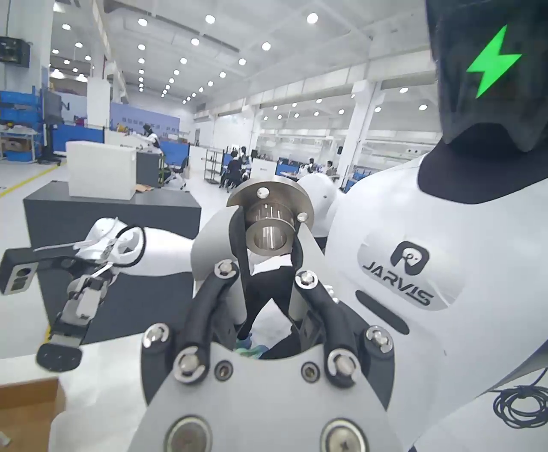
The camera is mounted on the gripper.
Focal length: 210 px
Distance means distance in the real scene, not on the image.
spatial distance the spot at <204, 150> to the spot at <305, 304> ... 6.616 metres
viewer distance to the spot at <450, 318> ... 0.173 metres
closer one (the spot at <308, 273>, the spot at <187, 226>) ... The spot at <308, 273>
farther one between the spot at <364, 72> and the spot at <305, 304> ... The spot at <364, 72>
camera depth of the spot at <120, 78> ... 5.768 metres
distance camera to the spot at <204, 150> ... 5.983 metres
true distance the spot at <308, 273> to the spot at <450, 318> ... 0.178 metres
Euclidean the spot at <120, 78>–the spot at <364, 72> ... 6.818 metres
